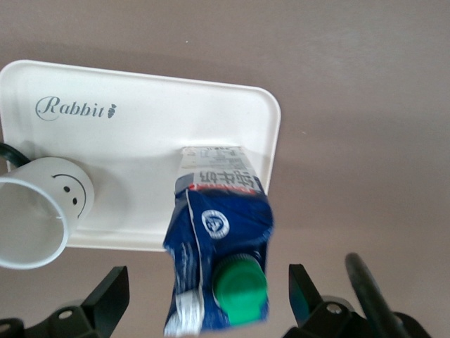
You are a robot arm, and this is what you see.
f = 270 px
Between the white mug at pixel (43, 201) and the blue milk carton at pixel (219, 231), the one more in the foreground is the blue milk carton.
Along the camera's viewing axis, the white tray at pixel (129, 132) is 317mm out.
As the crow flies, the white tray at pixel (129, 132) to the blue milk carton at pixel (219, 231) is 203mm.
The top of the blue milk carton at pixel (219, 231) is 203mm above the table.
